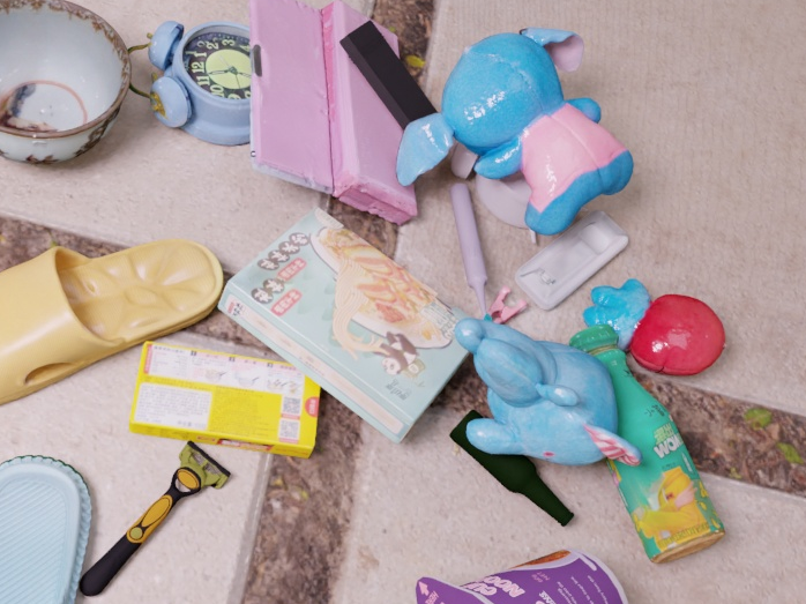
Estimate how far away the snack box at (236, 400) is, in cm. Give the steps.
Edge pixels: (135, 387), (318, 415)
Physical size parallel to the image plane: about 15.4 cm
Size in pixels = sqrt((318 - 135)^2 + (415 - 387)^2) = 185 px
Focal length: about 1060 px
Distance = focal length * physical size / size in pixels = 1060 * 15.4 / 185 = 88.2 cm
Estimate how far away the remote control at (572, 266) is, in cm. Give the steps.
Edge pixels: (527, 296), (615, 222)
Physical size parallel to the image plane: about 11.2 cm
Size in pixels = sqrt((615 - 527)^2 + (296 - 222)^2) = 115 px
Distance = focal length * physical size / size in pixels = 1060 * 11.2 / 115 = 103.2 cm
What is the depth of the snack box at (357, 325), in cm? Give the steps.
Edge pixels: (261, 251), (443, 389)
Physical size parallel to the image plane: about 19.8 cm
Size in pixels = sqrt((443 - 261)^2 + (389 - 251)^2) = 228 px
Distance = focal length * physical size / size in pixels = 1060 * 19.8 / 228 = 92.1 cm
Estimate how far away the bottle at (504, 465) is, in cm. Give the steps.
Edge pixels: (460, 421), (570, 521)
Physical size parallel to the image plane: about 12.7 cm
Size in pixels = sqrt((570 - 460)^2 + (521 - 421)^2) = 149 px
Distance = focal length * physical size / size in pixels = 1060 * 12.7 / 149 = 90.3 cm
